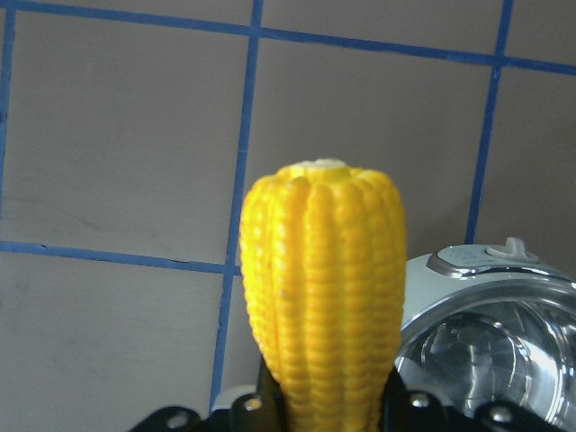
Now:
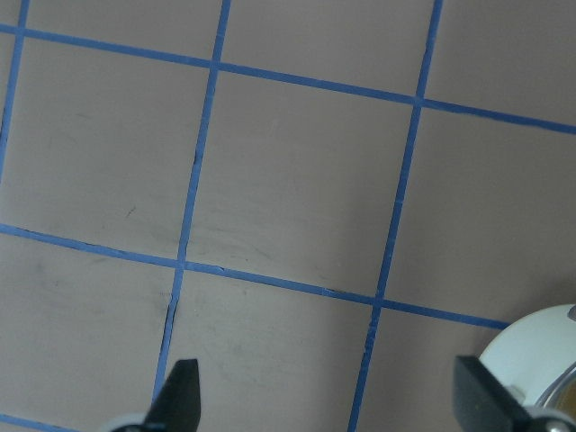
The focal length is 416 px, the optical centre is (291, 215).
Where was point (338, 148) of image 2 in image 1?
[166, 93]
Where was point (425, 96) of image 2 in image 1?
[262, 25]
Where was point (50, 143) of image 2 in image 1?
out of view
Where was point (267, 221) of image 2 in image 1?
[91, 186]
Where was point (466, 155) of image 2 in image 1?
[315, 91]
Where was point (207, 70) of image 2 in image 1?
[3, 11]
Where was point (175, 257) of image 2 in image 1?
out of view
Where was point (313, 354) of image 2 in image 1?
[161, 336]
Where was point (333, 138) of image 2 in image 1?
[159, 81]
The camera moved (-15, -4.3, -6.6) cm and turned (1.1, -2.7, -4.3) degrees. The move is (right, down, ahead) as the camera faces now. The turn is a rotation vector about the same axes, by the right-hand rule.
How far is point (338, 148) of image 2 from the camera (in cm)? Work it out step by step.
Same point in image 1: (166, 93)
Lens distortion: small
Without the rotation = (166, 93) rotated by (-1.1, 2.7, 4.3) degrees = (197, 95)
Disparity in x = 197 - 338 = -141 px
Pixels from centre = 197 - 291 = -94 px
Depth = (focal length * move right - pixels from centre * move ahead) / disparity = (416 * (-15) - (-94) * (-6.6)) / (-141) = (-6240 - 620.4) / (-141) = -6860.4 / (-141) = 48.7 cm
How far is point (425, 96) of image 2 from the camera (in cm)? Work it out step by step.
Same point in image 1: (262, 25)
Lens distortion: small
Without the rotation = (262, 25) rotated by (-1.1, 2.7, 4.3) degrees = (296, 34)
Disparity in x = 296 - 425 = -129 px
Pixels from centre = 296 - 291 = 5 px
Depth = (focal length * move right - pixels from centre * move ahead) / disparity = (416 * (-15) - 5 * (-6.6)) / (-129) = (-6240 - (-33)) / (-129) = -6207 / (-129) = 48.1 cm
